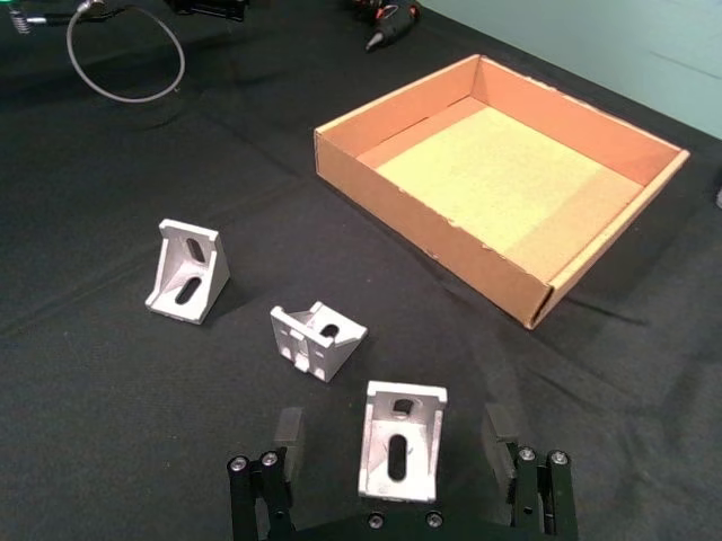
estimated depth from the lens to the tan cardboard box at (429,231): 28.9 centimetres
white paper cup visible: No
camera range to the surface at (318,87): 44.0 centimetres
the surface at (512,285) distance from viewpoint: 26.0 centimetres
